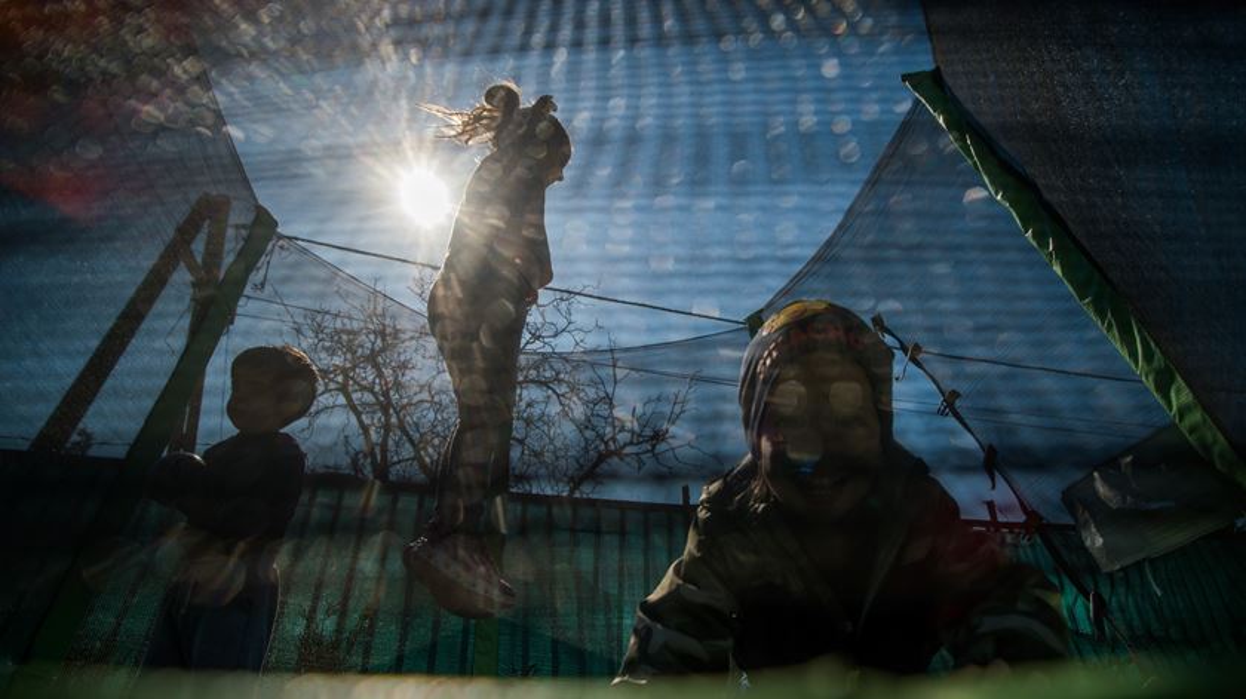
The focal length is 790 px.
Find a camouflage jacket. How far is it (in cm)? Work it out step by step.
Pixel: (838, 588)
Edge pixels: (643, 601), (1052, 588)
Size in the image = √((1052 − 643)² + (601 − 588)²) = 409 px
Actual size ≈ 55.6 cm
Distance from the camera = focal length × actual size / size in the image = 790 × 55.6 / 409 = 107.4 cm
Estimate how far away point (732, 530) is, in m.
1.111
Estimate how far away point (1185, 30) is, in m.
1.416
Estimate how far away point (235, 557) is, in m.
1.385
